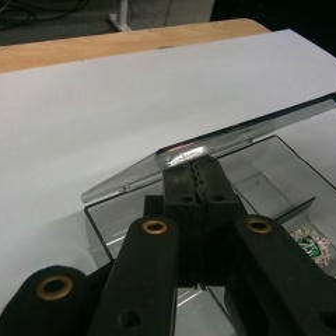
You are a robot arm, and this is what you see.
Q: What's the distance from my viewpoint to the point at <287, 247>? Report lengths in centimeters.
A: Roughly 6.5 cm from the viewpoint.
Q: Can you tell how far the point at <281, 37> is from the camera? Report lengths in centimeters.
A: It's about 54.0 cm away.
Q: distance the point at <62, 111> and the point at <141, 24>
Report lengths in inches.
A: Best guess: 70.9 in.
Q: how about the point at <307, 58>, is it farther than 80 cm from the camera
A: no
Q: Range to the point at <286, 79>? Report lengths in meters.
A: It's about 0.440 m away.
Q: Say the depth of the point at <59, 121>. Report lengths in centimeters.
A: About 30.2 cm.
